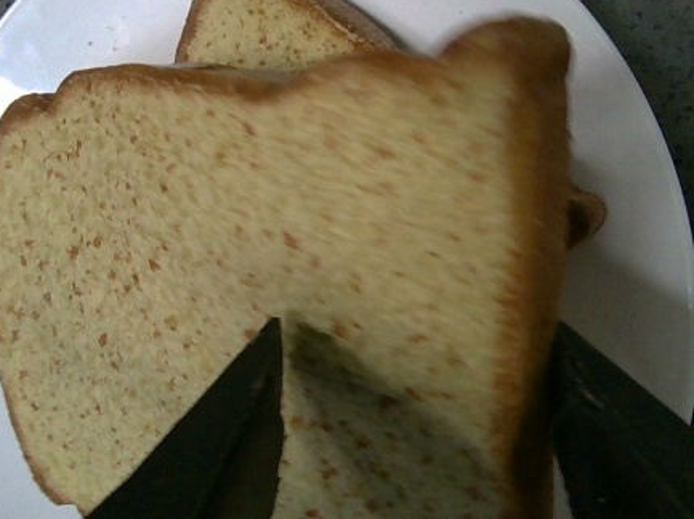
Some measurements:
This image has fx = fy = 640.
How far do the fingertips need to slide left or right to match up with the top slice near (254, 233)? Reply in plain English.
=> Around 2.4 cm left.
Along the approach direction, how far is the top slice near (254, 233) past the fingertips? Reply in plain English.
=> Something like 1.5 cm.
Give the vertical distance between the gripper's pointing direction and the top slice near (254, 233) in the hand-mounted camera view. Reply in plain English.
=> Shift 0.9 cm up to line up.
